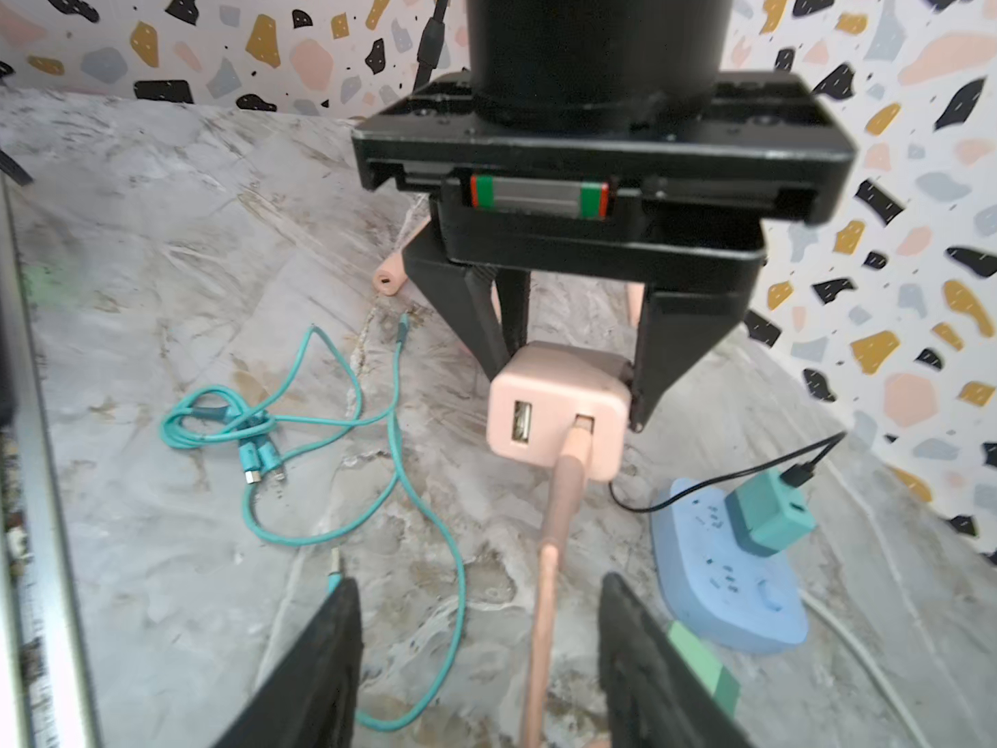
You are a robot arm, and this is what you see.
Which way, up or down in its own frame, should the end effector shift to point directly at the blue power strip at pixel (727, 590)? Move down.
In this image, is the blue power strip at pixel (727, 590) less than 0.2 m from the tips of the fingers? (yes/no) No.
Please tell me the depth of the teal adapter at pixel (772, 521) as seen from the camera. 0.305 m or so.
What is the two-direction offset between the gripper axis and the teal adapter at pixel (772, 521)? Move the gripper 0.190 m to the right and 0.149 m down.
